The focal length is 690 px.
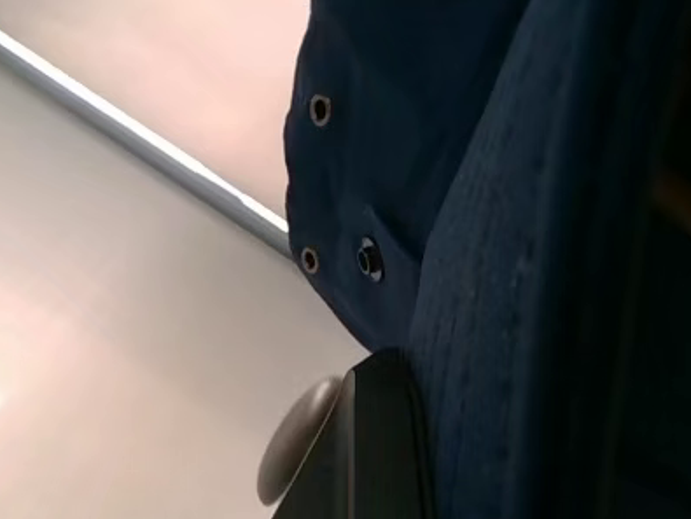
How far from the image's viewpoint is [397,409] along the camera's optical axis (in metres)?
0.076

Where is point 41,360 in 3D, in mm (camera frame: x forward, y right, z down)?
(775, -345, 116)

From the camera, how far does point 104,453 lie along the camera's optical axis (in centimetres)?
75.4

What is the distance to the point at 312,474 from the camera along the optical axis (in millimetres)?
72

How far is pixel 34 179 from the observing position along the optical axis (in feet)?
2.838

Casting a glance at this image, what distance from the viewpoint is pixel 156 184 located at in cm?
92.4

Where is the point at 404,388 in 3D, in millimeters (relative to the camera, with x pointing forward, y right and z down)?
(79, 7, 15)

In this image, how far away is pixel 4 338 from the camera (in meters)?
0.772

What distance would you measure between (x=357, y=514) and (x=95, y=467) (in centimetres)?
76.3

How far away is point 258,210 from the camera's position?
0.934 meters

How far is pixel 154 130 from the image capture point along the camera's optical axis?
93.6 cm

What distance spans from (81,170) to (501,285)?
2.980 ft

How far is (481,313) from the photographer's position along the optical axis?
0.065 m

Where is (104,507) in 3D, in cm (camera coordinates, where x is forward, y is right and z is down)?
(72.8, -26.2, 27.0)
